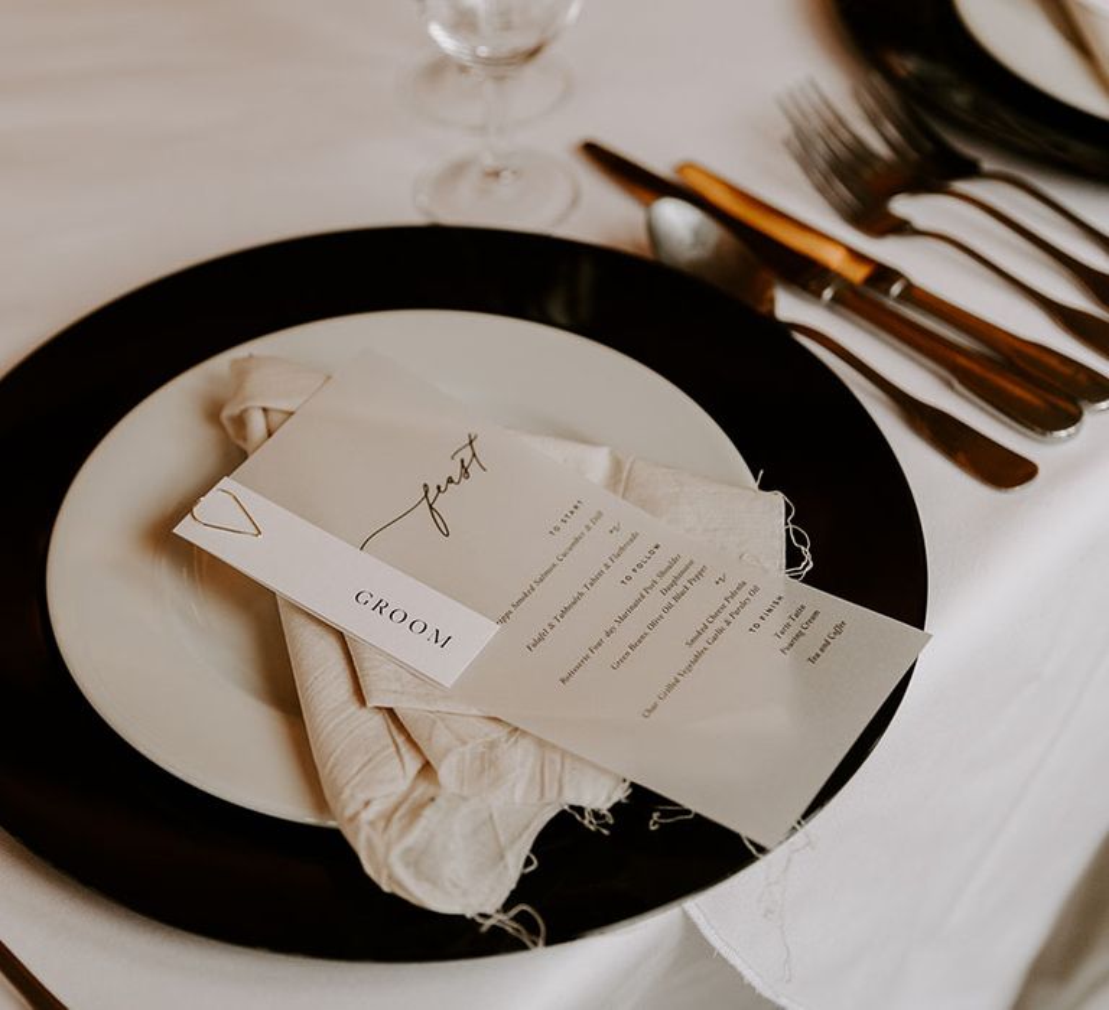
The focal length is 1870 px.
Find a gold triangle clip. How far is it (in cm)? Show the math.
Location: (223, 527)
Edges: (194, 505), (260, 527)
Span in the image = √((260 − 194)² + (527 − 505)²) = 70 px
Real span ≈ 2.2 cm
Distance = focal length × real span ÷ span in the image = 1870 × 2.2 ÷ 70 = 58.8 cm
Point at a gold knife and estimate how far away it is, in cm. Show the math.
Location: (872, 310)
Edges: (582, 146), (1076, 427)
Span in the image = √((1076 − 582)² + (427 − 146)²) = 568 px
Real span ≈ 21.4 cm
Distance = focal length × real span ÷ span in the image = 1870 × 21.4 ÷ 568 = 70.5 cm
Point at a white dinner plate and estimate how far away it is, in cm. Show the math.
Location: (214, 616)
Edges: (75, 674), (601, 345)
Span in the image = √((601 − 75)² + (674 − 345)²) = 620 px
Real span ≈ 20.2 cm
Distance = focal length × real span ÷ span in the image = 1870 × 20.2 ÷ 620 = 60.9 cm
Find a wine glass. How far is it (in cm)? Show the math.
Location: (464, 91)
Edges: (403, 93), (569, 90)
Span in the image = √((569 − 403)² + (93 − 90)²) = 166 px
Real span ≈ 7.5 cm
Distance = focal length × real span ÷ span in the image = 1870 × 7.5 ÷ 166 = 84.5 cm
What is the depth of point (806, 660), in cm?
56.5
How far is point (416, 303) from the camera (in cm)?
69.2
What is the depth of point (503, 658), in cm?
56.9
